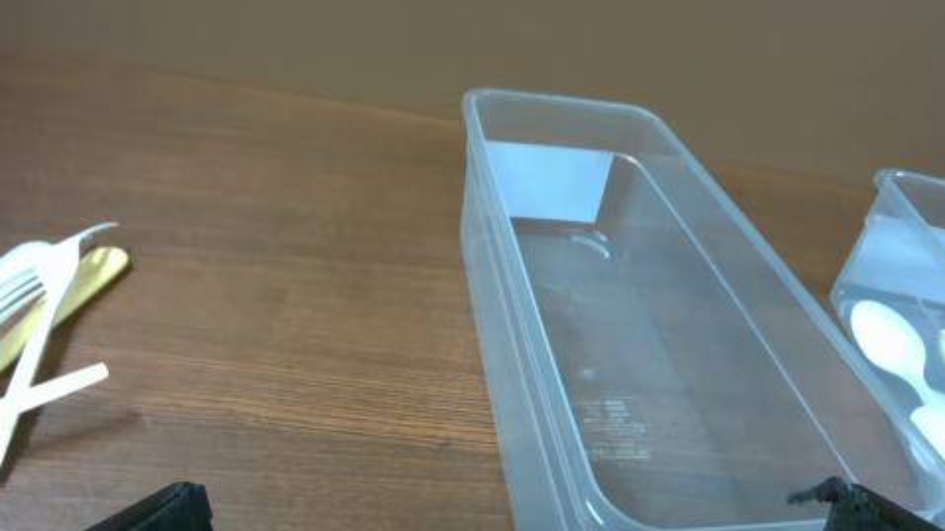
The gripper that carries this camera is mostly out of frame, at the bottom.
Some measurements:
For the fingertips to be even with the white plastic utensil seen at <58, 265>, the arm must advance 22.8 cm.
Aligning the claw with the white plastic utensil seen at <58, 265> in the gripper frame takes 23.9 cm to the left and 6.1 cm down.
